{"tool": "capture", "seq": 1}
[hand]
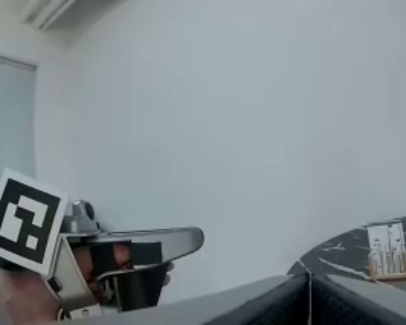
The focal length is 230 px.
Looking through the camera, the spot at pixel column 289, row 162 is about one hundred two centimetres away.
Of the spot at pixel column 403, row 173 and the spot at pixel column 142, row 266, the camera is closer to the spot at pixel column 142, row 266.
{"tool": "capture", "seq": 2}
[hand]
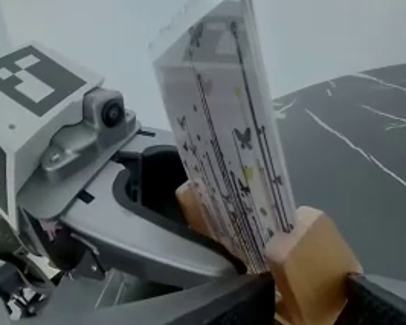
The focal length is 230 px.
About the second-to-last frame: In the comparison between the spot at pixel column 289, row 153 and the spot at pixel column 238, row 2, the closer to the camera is the spot at pixel column 289, row 153.
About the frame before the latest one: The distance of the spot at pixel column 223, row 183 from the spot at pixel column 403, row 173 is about eighty-eight centimetres.
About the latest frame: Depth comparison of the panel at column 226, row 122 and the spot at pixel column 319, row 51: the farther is the spot at pixel column 319, row 51.
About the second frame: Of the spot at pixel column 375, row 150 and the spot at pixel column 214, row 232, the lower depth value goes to the spot at pixel column 214, row 232.
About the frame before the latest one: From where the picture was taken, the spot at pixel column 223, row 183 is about one hundred twenty-two centimetres away.
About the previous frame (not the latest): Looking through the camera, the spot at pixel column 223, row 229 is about one hundred twenty-two centimetres away.
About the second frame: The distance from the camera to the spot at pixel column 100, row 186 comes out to fourteen centimetres.
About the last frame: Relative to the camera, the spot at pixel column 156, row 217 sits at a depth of thirteen centimetres.
